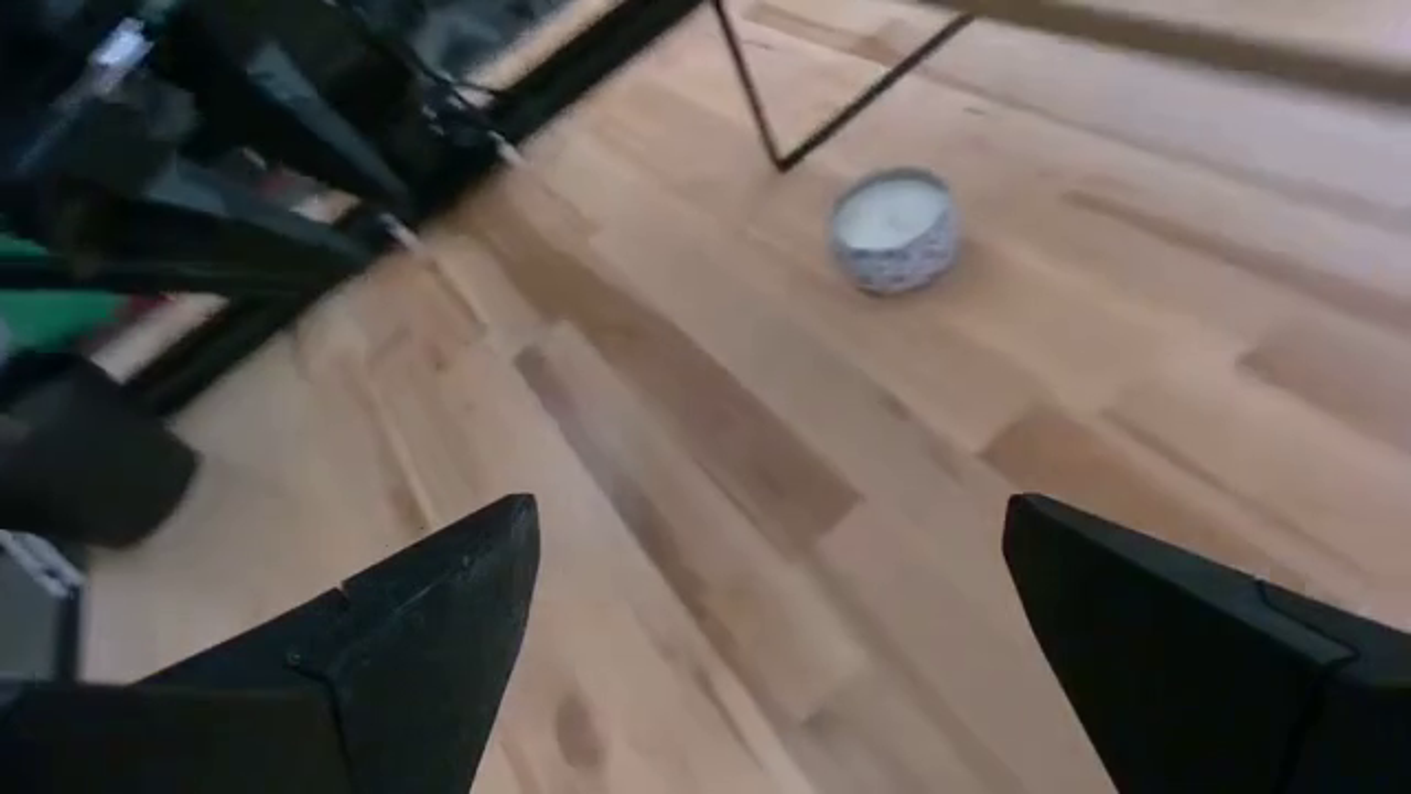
estimated width of the small round candle cup = 6 cm
depth of the small round candle cup = 34 cm
